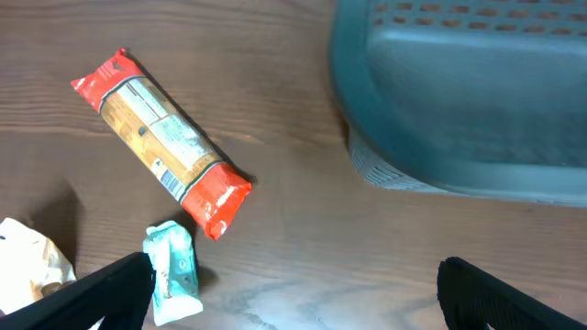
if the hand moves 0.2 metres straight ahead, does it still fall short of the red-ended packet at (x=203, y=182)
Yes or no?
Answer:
Yes.
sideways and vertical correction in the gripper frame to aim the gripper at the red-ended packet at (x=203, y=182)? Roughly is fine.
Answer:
0.11 metres left and 0.11 metres down.
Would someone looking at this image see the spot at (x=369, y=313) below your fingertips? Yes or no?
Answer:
Yes.
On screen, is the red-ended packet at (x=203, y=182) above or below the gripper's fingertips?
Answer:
Above.
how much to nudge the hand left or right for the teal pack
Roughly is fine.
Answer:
0.15 metres left.
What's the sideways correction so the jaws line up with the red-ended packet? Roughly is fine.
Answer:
0.11 metres left.
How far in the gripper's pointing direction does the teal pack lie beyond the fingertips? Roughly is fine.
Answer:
0.21 metres.
